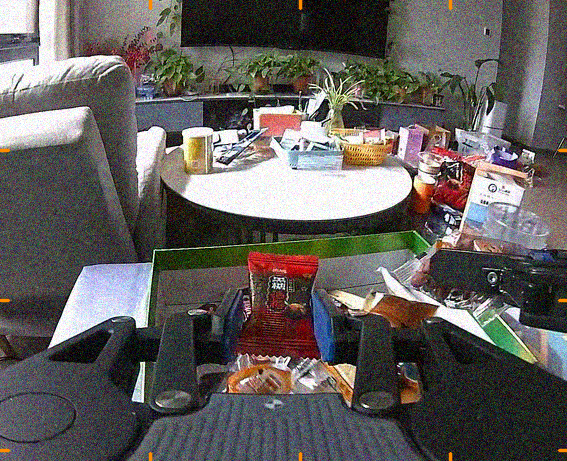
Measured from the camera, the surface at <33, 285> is 61cm away.
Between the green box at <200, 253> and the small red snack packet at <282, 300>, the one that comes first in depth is the small red snack packet.
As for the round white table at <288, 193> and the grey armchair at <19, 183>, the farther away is the round white table.
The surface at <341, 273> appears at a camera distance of 37cm.
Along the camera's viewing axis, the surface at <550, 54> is 278cm out.
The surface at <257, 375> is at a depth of 20cm.
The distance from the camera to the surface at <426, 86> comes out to 253cm.
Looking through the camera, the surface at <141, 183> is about 74cm away.
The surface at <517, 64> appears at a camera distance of 303cm.
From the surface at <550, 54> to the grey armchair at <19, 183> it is 473cm.
